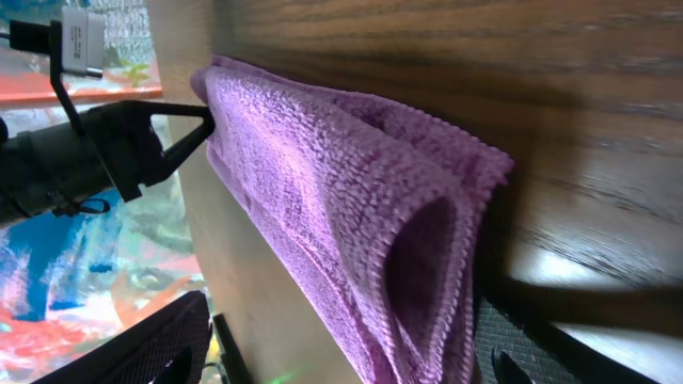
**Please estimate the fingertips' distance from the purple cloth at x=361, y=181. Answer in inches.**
Distance is 1.6 inches.

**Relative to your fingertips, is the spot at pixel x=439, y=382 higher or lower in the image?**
In the image, the spot at pixel x=439, y=382 appears lower than the fingertips.

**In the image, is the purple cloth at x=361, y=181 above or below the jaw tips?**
In the image, the purple cloth at x=361, y=181 is above the jaw tips.

